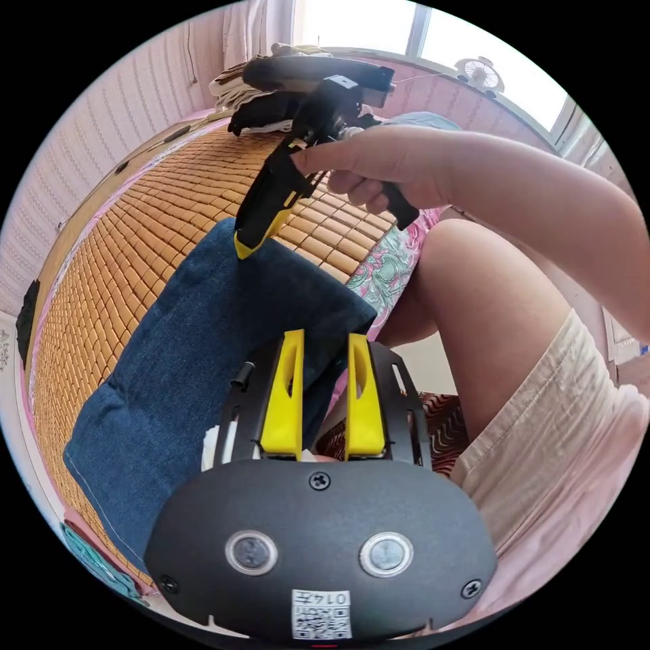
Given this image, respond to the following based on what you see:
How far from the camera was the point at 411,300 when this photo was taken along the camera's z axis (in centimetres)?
39.8

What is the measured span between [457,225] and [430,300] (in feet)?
0.518

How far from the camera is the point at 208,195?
0.326 m

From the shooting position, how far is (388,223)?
0.324 m

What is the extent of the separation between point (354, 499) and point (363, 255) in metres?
0.313

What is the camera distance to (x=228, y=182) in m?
0.340

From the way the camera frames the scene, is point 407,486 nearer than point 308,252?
Yes

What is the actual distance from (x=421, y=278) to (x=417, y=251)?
0.058 m

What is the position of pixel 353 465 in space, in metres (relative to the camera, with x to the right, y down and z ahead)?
(0.008, 0.041, 0.050)

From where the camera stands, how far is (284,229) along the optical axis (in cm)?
29.4

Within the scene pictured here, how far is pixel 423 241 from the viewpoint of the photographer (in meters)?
0.349

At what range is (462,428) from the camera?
0.236 metres

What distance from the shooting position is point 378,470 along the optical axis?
0.048 meters

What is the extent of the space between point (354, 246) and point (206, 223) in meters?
0.297

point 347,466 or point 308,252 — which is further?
point 308,252

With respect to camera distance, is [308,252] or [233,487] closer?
[233,487]

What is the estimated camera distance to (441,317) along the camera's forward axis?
294 mm

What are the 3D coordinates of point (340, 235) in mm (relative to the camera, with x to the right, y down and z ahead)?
(23, -167, 306)

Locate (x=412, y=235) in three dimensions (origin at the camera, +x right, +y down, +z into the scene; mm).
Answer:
(174, -197, 340)

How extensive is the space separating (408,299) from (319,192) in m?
0.301

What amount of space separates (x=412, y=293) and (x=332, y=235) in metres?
0.208
